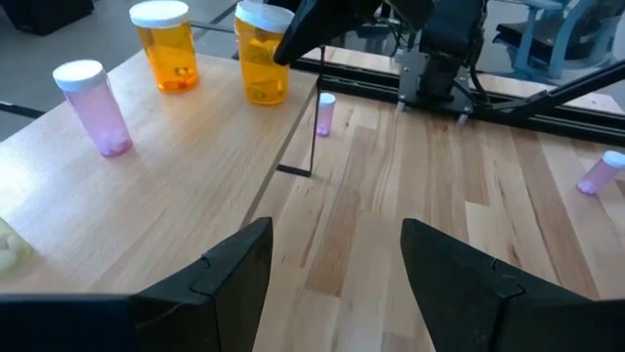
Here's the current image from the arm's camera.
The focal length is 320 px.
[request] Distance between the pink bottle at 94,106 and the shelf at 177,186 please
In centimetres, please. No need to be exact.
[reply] It comes to 7cm.
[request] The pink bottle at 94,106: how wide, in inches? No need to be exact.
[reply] I'd estimate 1in.
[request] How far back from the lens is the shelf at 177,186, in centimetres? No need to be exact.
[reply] Looks like 21cm.
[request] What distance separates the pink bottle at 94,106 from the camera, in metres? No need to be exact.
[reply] I'd estimate 0.20m.
